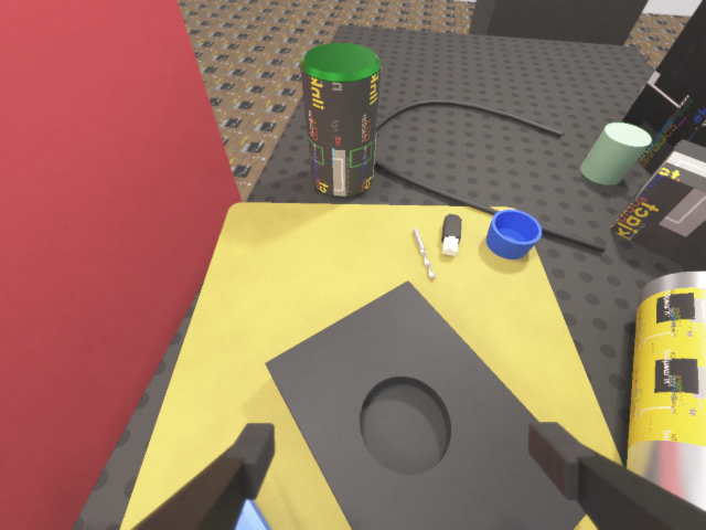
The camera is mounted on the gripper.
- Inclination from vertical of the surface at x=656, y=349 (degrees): 19°
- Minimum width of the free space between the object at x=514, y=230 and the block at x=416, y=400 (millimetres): 96 millimeters
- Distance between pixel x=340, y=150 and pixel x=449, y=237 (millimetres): 124 millimeters
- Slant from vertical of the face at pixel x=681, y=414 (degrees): 39°
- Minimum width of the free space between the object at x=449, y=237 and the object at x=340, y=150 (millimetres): 86 millimeters
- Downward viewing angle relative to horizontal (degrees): 52°
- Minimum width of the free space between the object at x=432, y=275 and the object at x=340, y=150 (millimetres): 71 millimeters
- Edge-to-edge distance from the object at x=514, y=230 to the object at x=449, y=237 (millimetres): 23 millimeters
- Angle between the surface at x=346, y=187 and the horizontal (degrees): 90°
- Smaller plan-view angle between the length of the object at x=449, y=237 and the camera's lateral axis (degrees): 77°
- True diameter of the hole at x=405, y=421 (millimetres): 53 millimeters
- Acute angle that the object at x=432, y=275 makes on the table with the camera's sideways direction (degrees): 80°
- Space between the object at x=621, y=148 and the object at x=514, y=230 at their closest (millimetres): 131 millimeters
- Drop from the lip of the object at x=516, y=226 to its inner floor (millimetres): 20 millimeters
